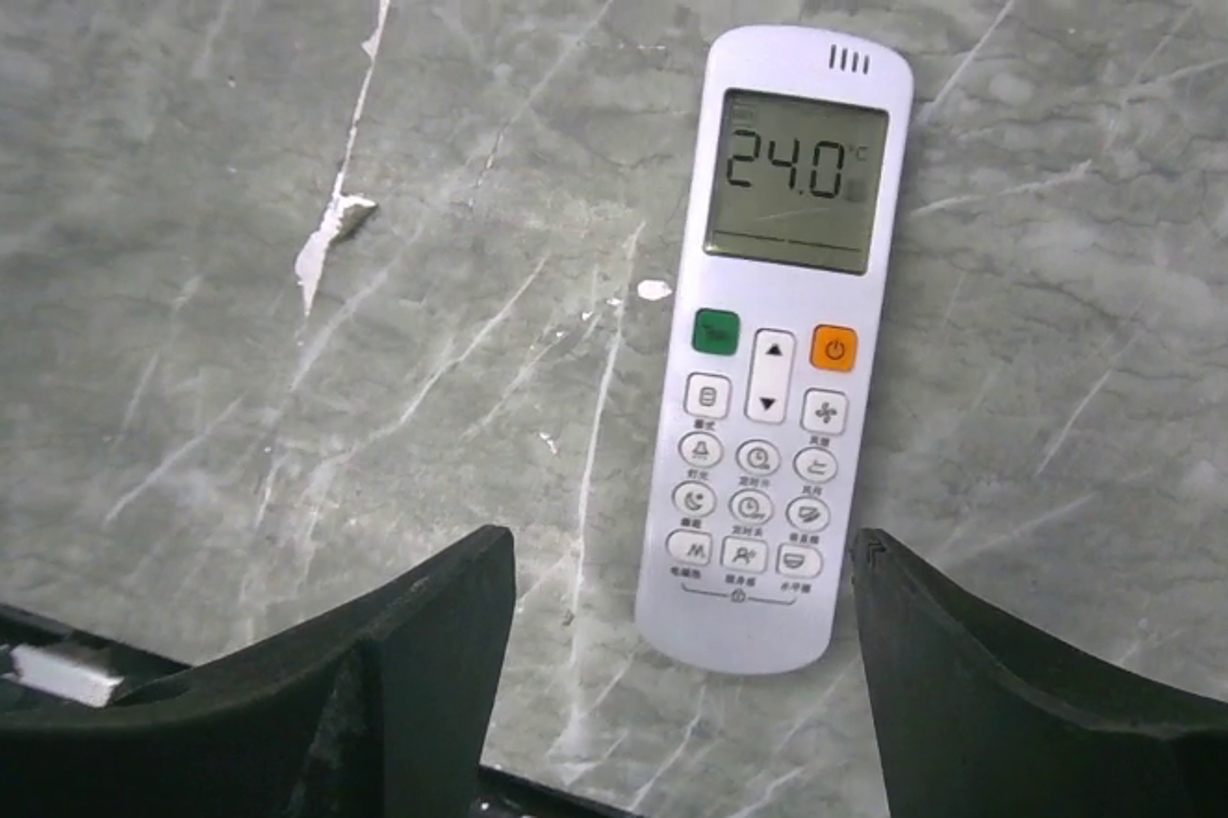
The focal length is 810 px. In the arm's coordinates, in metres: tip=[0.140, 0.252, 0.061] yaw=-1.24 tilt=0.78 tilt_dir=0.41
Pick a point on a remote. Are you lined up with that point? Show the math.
Remote: pixel (807, 93)
Going straight down, the gripper lands at: (698, 509)
Offset right in the picture: about 0.025 m
Offset up in the picture: about 0.092 m
Picture right, in the arm's axes = (cos(yaw), sin(yaw)) = (cos(-1.24), sin(-1.24)) = (0.325, -0.946)
Picture up, in the arm's axes = (-sin(yaw), cos(yaw)) = (0.946, 0.325)
Move = offset right * picture right + offset up * picture up = 0.025 * (0.325, -0.946) + 0.092 * (0.946, 0.325) = (0.095, 0.006) m
Goal = tip + move = (0.140, 0.252) + (0.095, 0.006) = (0.235, 0.258) m
Length of the move = sqrt(0.095^2 + 0.006^2) = 0.095 m
Lined up (within 0.02 m)? 0.095 >= 0.02, so no
